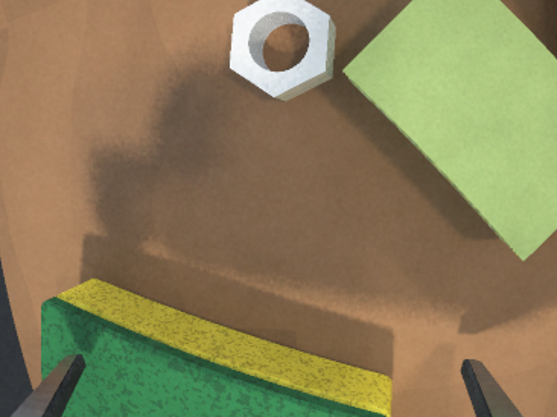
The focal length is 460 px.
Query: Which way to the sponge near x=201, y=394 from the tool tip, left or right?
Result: left
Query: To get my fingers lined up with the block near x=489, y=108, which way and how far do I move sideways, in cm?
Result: right by 5.1 cm
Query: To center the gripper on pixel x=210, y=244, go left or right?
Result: left
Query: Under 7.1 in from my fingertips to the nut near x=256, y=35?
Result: yes
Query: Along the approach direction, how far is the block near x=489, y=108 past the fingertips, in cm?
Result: 0.8 cm
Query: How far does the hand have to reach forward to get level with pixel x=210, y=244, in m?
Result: 0.034 m
